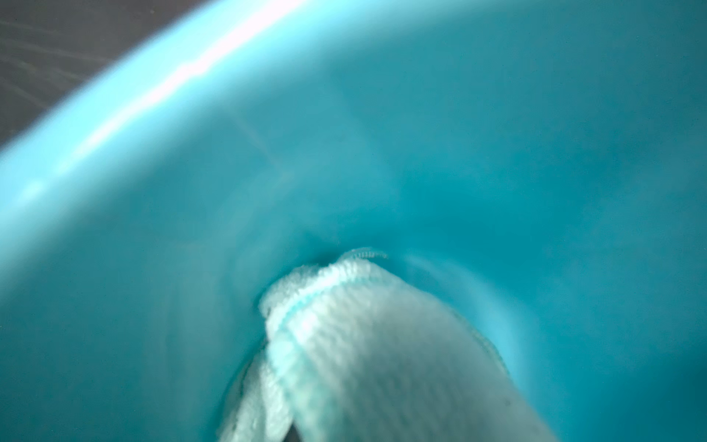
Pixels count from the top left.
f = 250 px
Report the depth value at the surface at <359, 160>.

~5.6 cm

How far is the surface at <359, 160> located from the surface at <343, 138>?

~0.6 cm

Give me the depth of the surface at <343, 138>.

~5.3 cm

